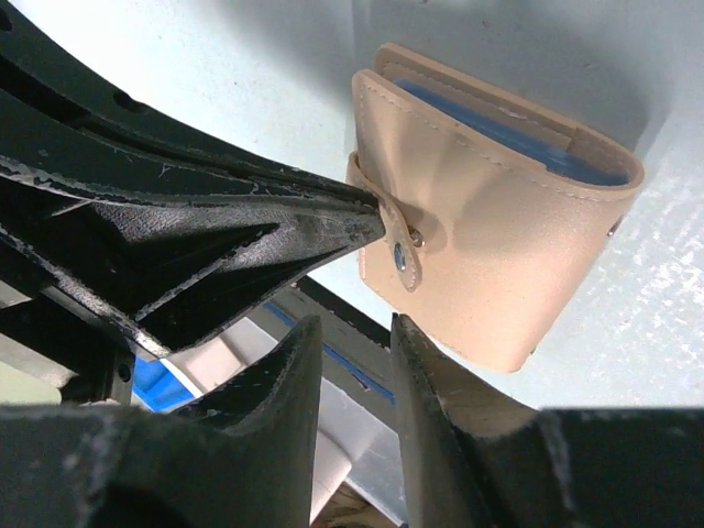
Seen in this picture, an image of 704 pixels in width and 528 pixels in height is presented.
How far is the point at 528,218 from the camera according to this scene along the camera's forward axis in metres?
0.116

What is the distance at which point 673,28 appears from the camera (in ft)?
0.283

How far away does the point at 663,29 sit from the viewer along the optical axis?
87mm

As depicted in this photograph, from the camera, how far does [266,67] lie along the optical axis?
174 millimetres

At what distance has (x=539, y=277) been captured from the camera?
129mm

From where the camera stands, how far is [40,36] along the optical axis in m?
0.118

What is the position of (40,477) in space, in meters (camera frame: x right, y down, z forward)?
(-0.021, 0.014, 0.032)

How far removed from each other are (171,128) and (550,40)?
99 millimetres

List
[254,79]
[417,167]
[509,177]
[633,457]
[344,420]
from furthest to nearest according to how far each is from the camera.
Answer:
[344,420], [254,79], [417,167], [509,177], [633,457]

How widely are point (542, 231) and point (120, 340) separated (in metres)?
0.124

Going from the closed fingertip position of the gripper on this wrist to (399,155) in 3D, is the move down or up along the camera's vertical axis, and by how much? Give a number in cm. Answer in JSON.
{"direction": "up", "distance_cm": 4.9}

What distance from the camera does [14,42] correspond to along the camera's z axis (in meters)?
0.109

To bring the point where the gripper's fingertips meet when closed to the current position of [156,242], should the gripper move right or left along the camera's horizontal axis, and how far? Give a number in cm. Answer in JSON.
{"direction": "left", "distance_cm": 5.6}

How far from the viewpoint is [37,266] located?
114 millimetres

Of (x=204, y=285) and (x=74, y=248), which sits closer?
(x=74, y=248)

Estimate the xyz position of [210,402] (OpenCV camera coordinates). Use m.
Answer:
(-0.024, 0.023, 0.079)

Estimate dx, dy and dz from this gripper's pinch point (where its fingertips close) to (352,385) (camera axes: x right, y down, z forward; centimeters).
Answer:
(-0.1, 7.4, 20.8)

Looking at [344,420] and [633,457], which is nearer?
[633,457]

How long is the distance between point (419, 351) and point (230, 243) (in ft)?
0.215

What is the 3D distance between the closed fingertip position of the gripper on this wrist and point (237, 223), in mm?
47

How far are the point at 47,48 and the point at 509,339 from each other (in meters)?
0.156

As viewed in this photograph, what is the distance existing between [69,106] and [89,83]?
0.012 metres

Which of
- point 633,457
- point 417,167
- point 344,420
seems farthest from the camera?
point 344,420

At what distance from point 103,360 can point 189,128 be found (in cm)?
7.4

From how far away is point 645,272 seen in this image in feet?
0.415

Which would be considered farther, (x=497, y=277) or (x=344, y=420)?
(x=344, y=420)

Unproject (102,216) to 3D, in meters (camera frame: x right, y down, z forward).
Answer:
(-0.065, -0.012, 0.123)
